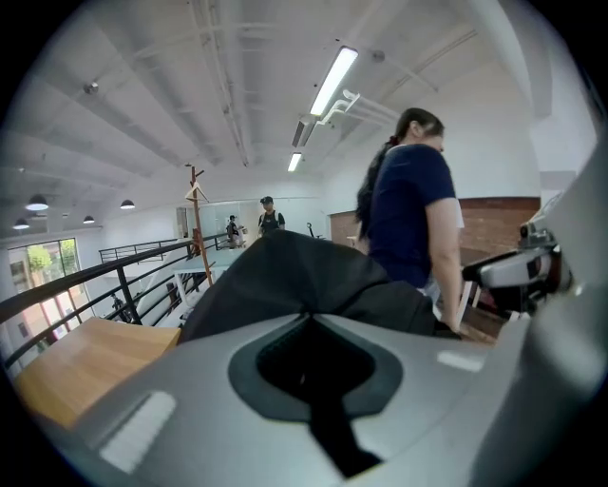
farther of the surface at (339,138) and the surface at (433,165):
the surface at (339,138)
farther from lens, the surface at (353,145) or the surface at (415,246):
the surface at (353,145)
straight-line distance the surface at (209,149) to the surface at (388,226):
5.34 metres
